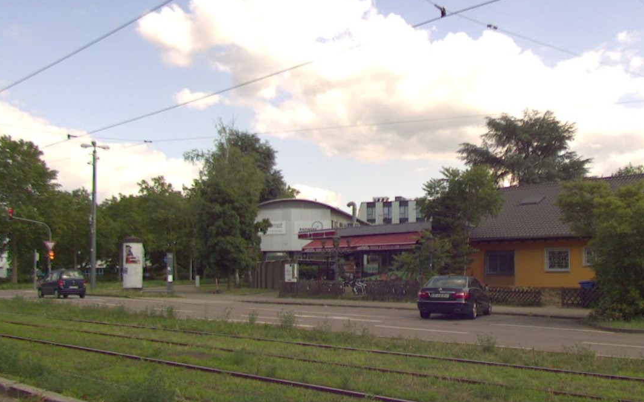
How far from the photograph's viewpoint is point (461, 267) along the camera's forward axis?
1221 inches

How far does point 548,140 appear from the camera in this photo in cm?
5927

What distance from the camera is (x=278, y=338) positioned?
43.3 feet

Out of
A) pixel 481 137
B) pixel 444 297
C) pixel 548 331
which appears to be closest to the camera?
pixel 548 331

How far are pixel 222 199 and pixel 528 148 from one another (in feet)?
110

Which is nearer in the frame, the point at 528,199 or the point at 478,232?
the point at 478,232

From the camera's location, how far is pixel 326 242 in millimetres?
38955

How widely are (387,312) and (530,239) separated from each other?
11690mm

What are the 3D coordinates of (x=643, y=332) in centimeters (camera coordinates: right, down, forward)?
(820, 325, 1447)

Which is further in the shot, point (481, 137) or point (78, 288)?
point (481, 137)

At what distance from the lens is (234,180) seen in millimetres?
47866

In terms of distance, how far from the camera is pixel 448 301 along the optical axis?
1868 centimetres

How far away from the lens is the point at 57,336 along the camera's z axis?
14.6 m

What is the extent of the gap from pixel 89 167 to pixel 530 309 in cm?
3444

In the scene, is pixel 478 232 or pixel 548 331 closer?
pixel 548 331

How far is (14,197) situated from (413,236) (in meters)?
62.8

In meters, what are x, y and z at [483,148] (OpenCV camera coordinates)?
(17.13, -5.43, 63.35)

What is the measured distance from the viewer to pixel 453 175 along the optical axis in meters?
33.2

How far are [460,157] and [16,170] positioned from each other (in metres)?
54.6

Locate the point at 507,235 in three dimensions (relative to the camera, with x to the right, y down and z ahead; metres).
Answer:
(10.52, 1.89, 33.24)

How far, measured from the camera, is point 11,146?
80.8 metres

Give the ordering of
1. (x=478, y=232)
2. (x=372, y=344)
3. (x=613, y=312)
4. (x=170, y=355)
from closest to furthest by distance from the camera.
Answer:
(x=170, y=355), (x=372, y=344), (x=613, y=312), (x=478, y=232)

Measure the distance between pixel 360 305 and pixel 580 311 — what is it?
10957 millimetres
